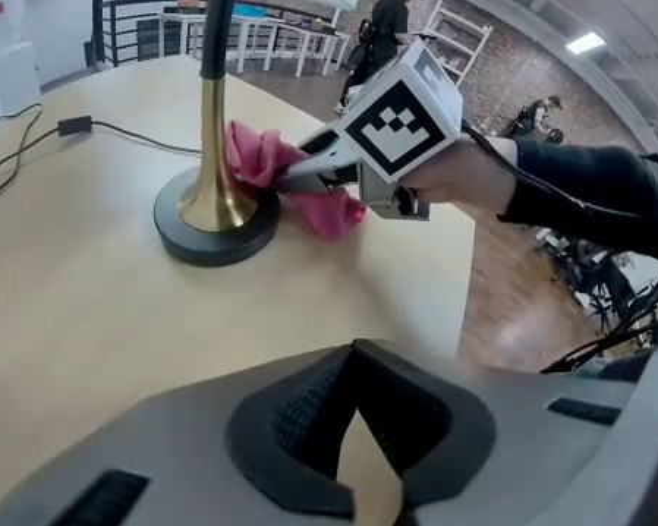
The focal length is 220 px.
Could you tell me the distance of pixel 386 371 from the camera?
0.279ft

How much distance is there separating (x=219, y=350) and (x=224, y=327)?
0.066 ft

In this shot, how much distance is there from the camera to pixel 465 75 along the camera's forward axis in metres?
2.667

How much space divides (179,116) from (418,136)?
416mm

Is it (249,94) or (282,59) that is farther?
(282,59)

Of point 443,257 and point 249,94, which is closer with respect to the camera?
point 443,257

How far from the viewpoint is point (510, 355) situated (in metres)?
1.137

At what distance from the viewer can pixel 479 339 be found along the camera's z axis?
115.2 cm

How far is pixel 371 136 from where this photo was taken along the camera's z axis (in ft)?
0.438

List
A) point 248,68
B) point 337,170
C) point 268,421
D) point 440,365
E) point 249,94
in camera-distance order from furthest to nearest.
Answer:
point 248,68 → point 249,94 → point 337,170 → point 440,365 → point 268,421

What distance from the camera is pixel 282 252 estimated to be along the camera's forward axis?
234mm

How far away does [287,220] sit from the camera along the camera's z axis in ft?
0.847

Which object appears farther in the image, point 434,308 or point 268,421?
point 434,308

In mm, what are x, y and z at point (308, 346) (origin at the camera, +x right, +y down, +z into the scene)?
(-18, 74, 192)

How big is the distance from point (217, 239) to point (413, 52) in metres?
0.219

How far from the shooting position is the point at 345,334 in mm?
206

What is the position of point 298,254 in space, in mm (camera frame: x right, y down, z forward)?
(-33, -9, 238)

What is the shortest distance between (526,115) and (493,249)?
10.479 feet

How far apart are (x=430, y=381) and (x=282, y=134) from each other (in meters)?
0.411

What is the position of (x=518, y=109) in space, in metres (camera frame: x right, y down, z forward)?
(3.422, -2.706, 2.552)

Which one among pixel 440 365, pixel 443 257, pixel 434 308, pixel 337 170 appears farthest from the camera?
pixel 443 257

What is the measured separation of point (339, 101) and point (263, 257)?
10.483 feet

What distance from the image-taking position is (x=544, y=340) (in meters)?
1.265
